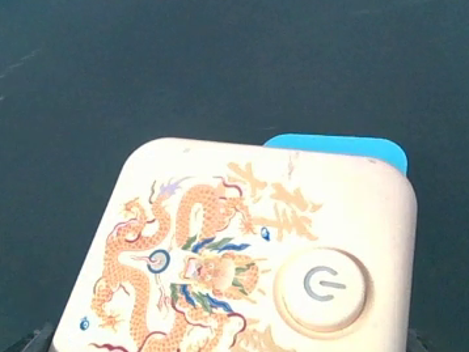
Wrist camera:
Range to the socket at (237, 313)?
3.0 inches
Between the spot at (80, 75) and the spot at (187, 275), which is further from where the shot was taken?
the spot at (80, 75)
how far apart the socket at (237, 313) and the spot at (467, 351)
4.2 inches
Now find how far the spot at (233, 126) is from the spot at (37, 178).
3.7 inches
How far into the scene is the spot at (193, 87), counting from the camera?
9.9 inches
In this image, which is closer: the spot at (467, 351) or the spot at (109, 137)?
the spot at (467, 351)
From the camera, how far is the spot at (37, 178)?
9.3 inches
